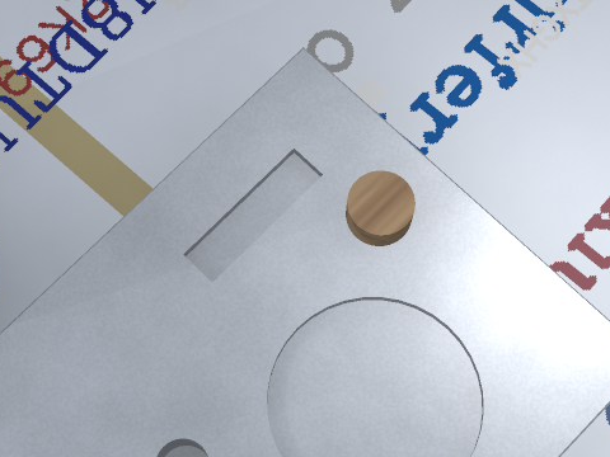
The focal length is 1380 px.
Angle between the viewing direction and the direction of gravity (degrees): 17
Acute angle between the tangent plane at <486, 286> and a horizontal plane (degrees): 0
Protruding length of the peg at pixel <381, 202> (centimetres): 1.0
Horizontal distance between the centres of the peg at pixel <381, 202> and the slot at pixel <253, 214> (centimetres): 3.2
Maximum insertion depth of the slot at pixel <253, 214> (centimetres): 0.3
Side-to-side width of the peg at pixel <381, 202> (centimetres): 1.7
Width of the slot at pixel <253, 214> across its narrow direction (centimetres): 1.0
